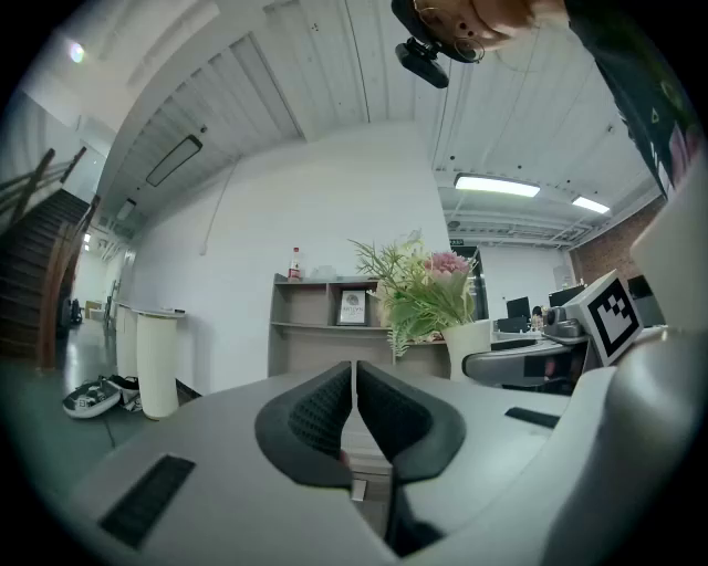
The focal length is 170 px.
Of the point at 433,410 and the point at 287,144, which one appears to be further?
the point at 287,144

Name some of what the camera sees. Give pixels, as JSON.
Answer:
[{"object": "flowers", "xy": [427, 290]}]

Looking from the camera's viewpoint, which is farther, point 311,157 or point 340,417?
point 311,157

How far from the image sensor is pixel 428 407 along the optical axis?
0.174 feet

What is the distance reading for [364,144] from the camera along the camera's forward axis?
1.785 ft

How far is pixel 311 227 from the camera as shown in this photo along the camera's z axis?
0.487m

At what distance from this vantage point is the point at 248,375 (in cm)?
41.0

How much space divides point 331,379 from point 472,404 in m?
0.068

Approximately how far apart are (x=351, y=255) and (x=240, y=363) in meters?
0.465

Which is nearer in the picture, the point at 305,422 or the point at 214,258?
the point at 305,422

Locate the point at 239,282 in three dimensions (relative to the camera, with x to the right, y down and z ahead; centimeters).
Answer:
(-35.9, -0.1, 46.2)

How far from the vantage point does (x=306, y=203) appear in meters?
0.501

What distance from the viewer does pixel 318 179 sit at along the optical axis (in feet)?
1.692

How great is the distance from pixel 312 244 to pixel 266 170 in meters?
0.402

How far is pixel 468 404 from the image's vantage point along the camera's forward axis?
4.9cm

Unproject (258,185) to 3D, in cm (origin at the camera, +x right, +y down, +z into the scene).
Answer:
(-36.2, -36.9, 52.6)

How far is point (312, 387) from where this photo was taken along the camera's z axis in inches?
2.80

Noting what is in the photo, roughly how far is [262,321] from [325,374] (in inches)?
17.16
